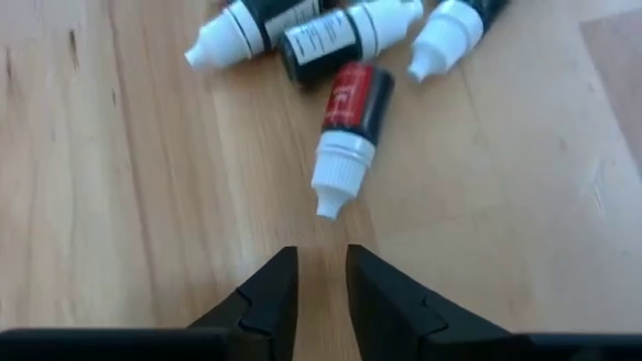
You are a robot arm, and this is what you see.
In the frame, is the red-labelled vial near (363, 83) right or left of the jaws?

right

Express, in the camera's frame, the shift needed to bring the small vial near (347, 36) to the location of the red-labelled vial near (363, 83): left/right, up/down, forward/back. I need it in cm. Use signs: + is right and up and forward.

(0.4, -1.5, -0.3)

